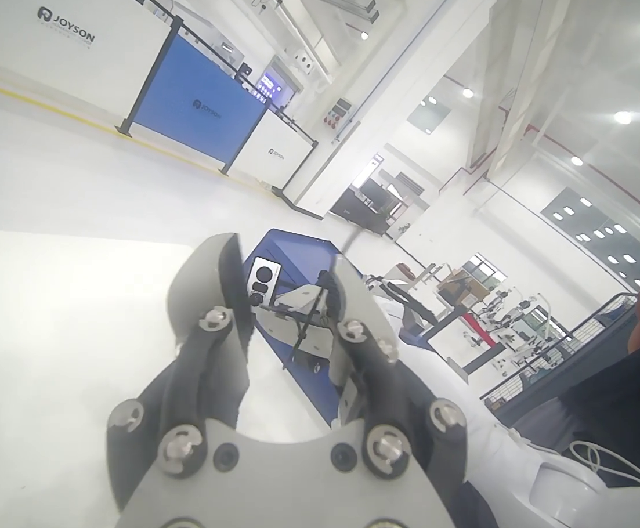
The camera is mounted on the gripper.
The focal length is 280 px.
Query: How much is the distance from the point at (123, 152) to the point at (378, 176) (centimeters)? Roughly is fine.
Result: 536 centimeters
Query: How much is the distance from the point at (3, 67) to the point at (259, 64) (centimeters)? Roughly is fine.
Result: 358 centimeters
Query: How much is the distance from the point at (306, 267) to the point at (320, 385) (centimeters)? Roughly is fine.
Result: 29 centimeters
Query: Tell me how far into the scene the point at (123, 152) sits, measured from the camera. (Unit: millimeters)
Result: 2316 millimeters
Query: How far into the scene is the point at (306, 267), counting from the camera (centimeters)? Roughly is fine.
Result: 75 centimeters
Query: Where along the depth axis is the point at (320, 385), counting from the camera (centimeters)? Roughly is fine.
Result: 61 centimeters
